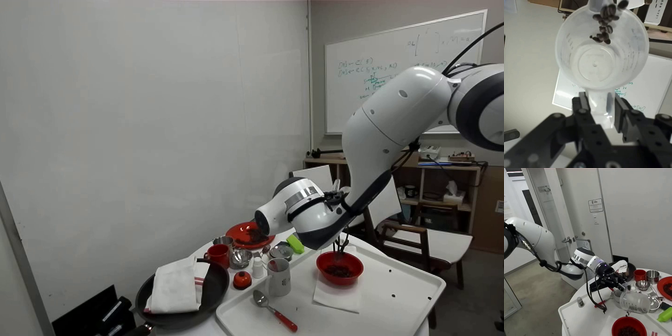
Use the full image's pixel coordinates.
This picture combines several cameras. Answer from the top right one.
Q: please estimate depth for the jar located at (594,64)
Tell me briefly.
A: Maybe 0.2 metres.
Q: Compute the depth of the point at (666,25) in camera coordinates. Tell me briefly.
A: Estimated at 1.8 metres.
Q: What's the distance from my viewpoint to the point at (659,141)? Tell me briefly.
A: 0.1 metres, roughly.
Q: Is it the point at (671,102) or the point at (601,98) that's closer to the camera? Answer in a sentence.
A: The point at (601,98) is the nearer one.
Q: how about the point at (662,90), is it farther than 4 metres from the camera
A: no
